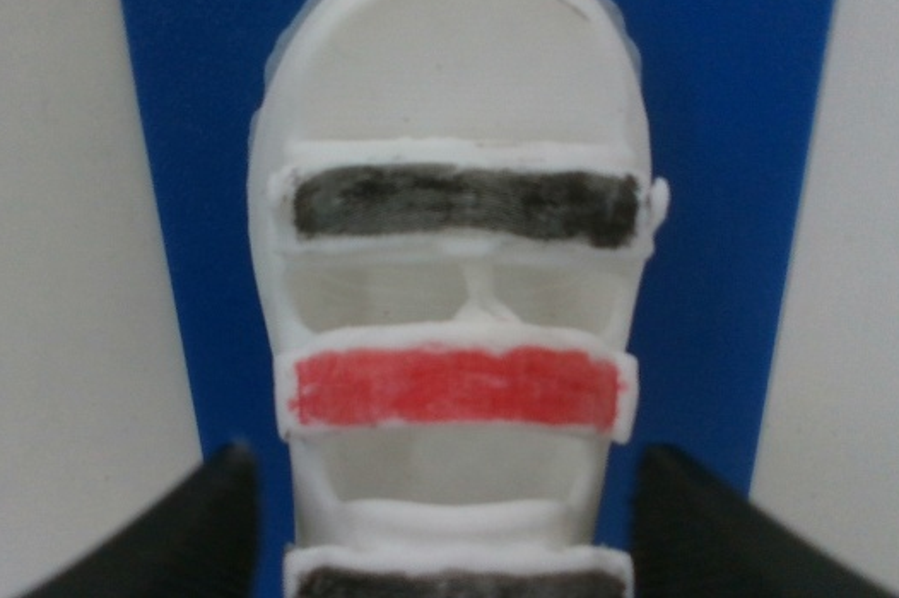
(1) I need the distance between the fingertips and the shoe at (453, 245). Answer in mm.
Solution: 51
